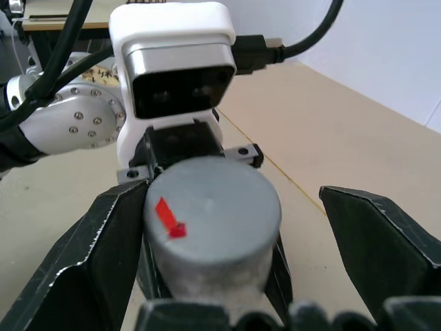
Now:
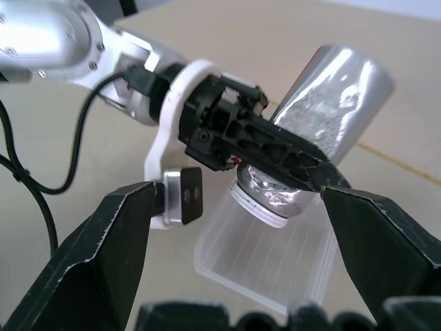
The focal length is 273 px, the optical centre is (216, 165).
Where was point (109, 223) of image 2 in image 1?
on the gripper
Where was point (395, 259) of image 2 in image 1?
on the gripper
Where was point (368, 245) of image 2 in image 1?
on the gripper
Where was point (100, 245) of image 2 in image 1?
on the gripper
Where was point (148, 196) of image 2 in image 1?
on the gripper
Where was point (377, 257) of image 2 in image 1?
on the gripper
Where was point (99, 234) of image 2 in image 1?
on the gripper
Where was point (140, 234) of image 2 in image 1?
on the gripper
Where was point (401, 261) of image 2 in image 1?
on the gripper
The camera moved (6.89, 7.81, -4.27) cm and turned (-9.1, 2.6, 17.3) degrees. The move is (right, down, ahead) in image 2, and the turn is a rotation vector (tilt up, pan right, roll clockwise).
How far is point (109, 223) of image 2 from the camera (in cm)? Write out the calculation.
In image 1: it moves with the camera, so can't triangulate
Estimated depth ~ 6.5 cm
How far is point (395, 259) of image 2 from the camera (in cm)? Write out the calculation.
In image 1: it moves with the camera, so can't triangulate
Estimated depth ~ 6.5 cm
